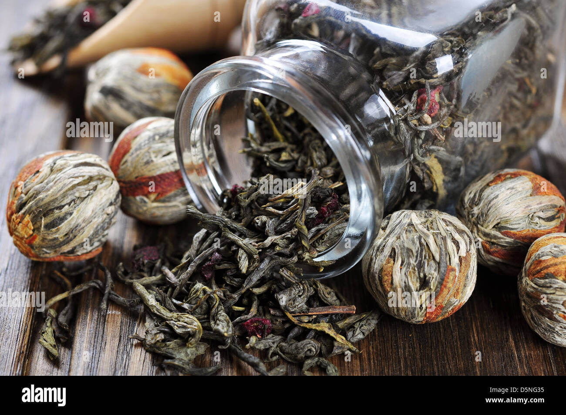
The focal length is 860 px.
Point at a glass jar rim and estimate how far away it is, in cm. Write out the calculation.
Location: (312, 112)
Endpoints: (195, 76), (382, 217)
Span in pixels = √((382 - 195)² + (217 - 76)²) = 234 px
True span ≈ 4.6 cm
Distance = focal length · true span / span in pixels = 860 · 4.6 / 234 = 16.9 cm
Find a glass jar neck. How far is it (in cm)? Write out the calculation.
Location: (316, 103)
Endpoints: (185, 89), (405, 177)
Span in pixels = √((405 - 185)² + (177 - 89)²) = 237 px
True span ≈ 4.9 cm
Distance = focal length · true span / span in pixels = 860 · 4.9 / 237 = 17.8 cm
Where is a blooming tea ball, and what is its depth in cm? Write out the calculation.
Location: (420, 266)
Endpoints: (391, 315), (451, 215)
Span in pixels = √((451 - 391)² + (315 - 215)²) = 117 px
True span ≈ 2.4 cm
Distance = focal length · true span / span in pixels = 860 · 2.4 / 117 = 17.6 cm
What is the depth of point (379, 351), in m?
0.181
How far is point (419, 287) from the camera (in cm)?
17.4
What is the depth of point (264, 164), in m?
0.203
